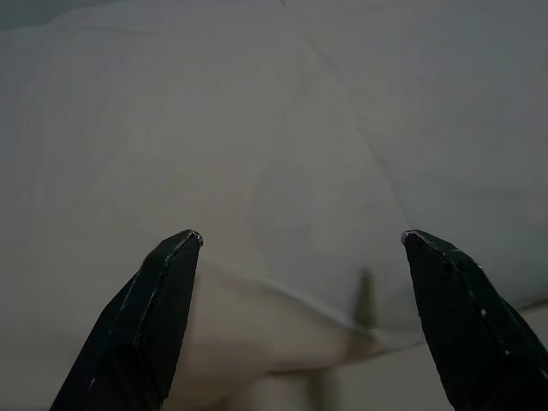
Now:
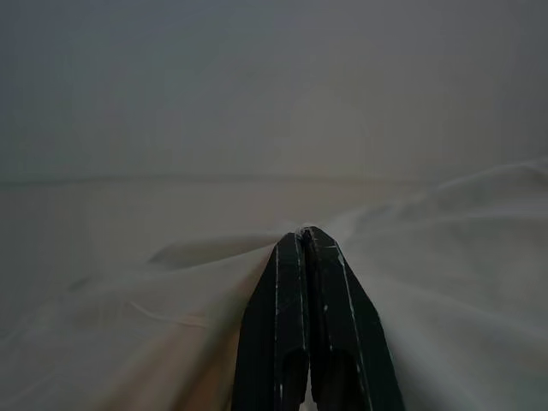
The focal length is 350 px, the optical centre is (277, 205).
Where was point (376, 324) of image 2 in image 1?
on the gripper
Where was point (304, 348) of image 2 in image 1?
on the gripper
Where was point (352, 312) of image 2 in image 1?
on the gripper
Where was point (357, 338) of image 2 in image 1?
on the gripper
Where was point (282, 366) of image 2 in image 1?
on the gripper
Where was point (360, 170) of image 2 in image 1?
out of view
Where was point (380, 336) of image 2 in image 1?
on the gripper
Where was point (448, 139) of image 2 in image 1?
out of view
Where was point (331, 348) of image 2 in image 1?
on the gripper
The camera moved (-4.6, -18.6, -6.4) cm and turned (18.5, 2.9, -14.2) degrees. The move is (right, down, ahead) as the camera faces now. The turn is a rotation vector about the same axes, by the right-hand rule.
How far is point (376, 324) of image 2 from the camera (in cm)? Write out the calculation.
In image 1: it moves with the camera, so can't triangulate
Estimated depth ≈ 6.8 cm
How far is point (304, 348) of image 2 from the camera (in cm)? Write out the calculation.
In image 1: it moves with the camera, so can't triangulate
Estimated depth ≈ 6.6 cm
